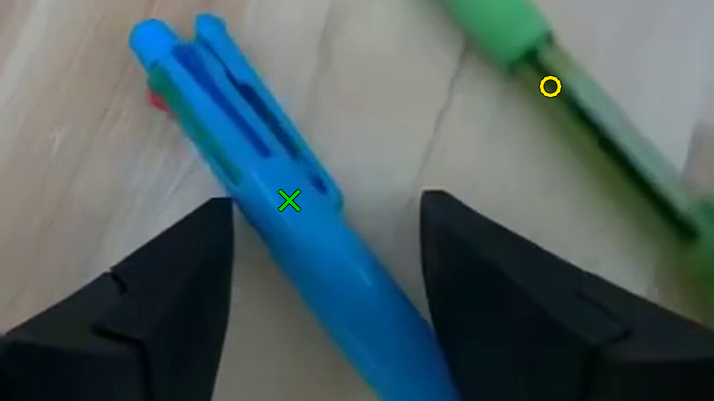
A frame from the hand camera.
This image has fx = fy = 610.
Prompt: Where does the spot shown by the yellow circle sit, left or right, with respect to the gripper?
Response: In this image, the spot shown by the yellow circle sits on the gripper's right.

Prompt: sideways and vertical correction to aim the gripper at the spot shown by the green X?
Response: The gripper is lined up with the spot shown by the green X once it moves 0.3 in to the left and 0.5 in up.

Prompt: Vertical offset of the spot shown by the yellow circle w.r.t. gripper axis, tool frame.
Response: In the end effector frame, the vertical misalignment between the approach axis and the spot shown by the yellow circle is 1.1 in up.

